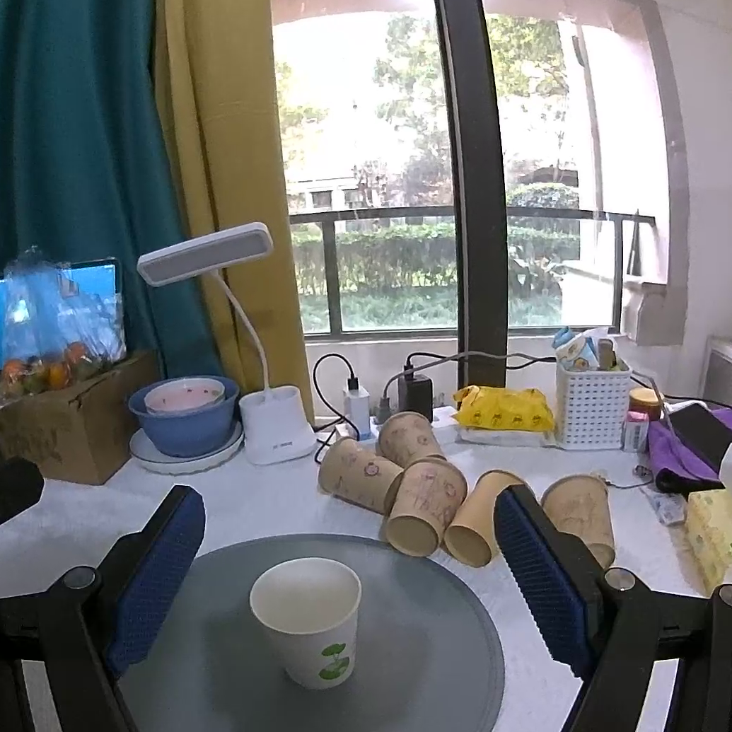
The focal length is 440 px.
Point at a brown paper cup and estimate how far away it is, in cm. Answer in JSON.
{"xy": [361, 477], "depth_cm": 45.4}
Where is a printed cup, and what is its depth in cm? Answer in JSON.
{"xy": [305, 601], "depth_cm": 24.5}
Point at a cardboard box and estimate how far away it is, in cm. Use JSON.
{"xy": [73, 432], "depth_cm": 48.6}
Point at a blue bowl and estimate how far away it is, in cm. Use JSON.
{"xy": [196, 432], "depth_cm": 55.7}
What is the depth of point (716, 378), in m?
1.698
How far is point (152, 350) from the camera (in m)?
0.675
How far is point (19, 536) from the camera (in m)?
0.395
